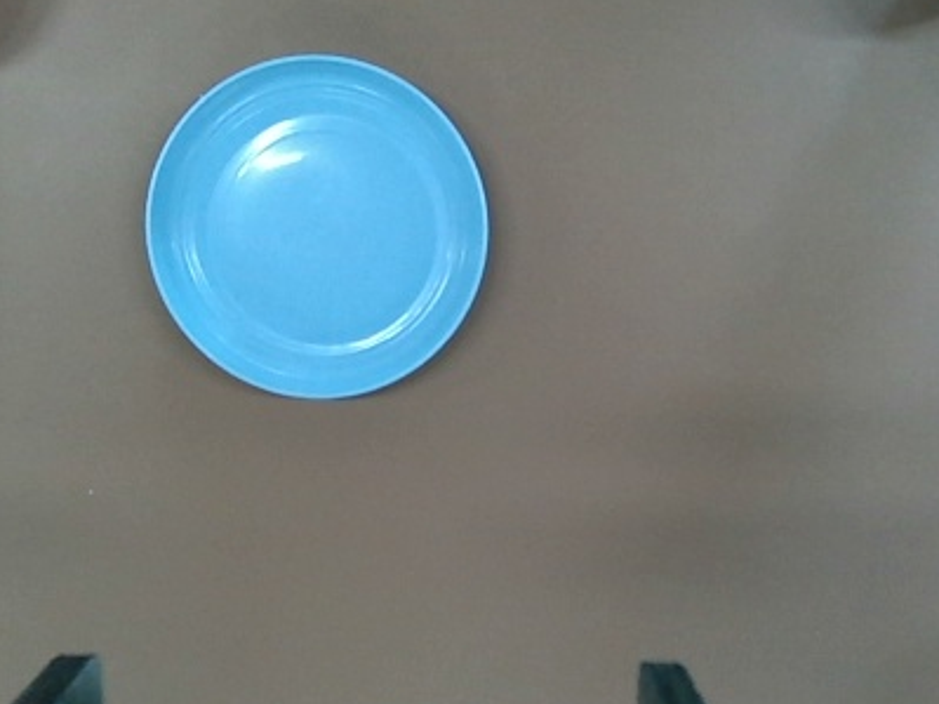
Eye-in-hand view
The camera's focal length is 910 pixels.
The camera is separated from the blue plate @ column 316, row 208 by 55 cm.
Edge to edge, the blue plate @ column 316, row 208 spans 20 cm.
